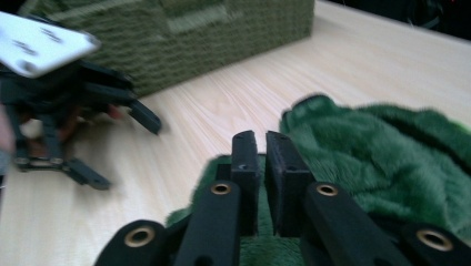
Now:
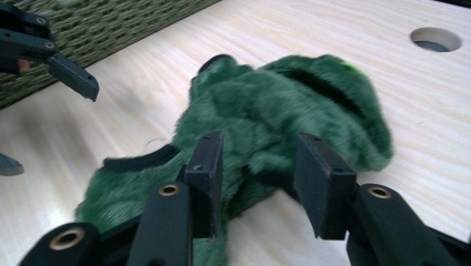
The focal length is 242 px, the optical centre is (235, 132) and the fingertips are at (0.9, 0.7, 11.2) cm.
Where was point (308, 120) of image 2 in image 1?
[430, 173]
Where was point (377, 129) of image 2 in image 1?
out of view
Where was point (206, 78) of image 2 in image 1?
[302, 111]
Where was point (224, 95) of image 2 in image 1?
[330, 132]
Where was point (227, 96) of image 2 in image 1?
[332, 133]
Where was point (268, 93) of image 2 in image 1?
[381, 137]
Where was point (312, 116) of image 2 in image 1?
[433, 170]
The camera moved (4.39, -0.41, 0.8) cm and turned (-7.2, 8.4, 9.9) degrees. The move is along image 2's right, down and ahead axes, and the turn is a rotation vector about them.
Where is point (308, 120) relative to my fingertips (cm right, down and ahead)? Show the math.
Same point in image 1: (430, 173)
Lens distortion: small
Corrected for the turn = (430, 173) rotated by (7.2, -8.4, -9.9) degrees = (378, 112)
Disparity in x = 378 - 308 = 70 px
Pixels from centre = 378 - 235 = 143 px
Depth = (focal length * move right - pixels from centre * move ahead) / disparity = (242 * 4.39 - 143 * 0.8) / 70 = (1062.38 - 114.4) / 70 = 947.98 / 70 = 13.5 cm
Right of the camera = (x - centre x) * depth / focal length = (308 - 235) * 13.5 / 242 = 4.1 cm
Down from the camera = (y - centre y) * depth / focal length = (120 - 132) * 13.5 / 242 = -0.7 cm
Offset = (right, down, depth) - fingertips = (4.1, -0.7, 13.5) - (0.9, 0.7, 11.2) = (3.2, -1.4, 2.3) cm
Would closing now pinch that exact spot? no
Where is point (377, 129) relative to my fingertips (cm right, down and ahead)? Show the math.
Same point in image 1: out of view, so can't triangulate
Depth ~ 16.3 cm
Right of the camera = (x - centre x) * depth / focal length = (377 - 235) * 16.3 / 242 = 9.6 cm
Down from the camera = (y - centre y) * depth / focal length = (129 - 132) * 16.3 / 242 = -0.2 cm
Offset = (right, down, depth) - fingertips = (9.6, -0.2, 16.3) - (0.9, 0.7, 11.2) = (8.7, -0.9, 5.1) cm
Would closing now pinch that exact spot? no
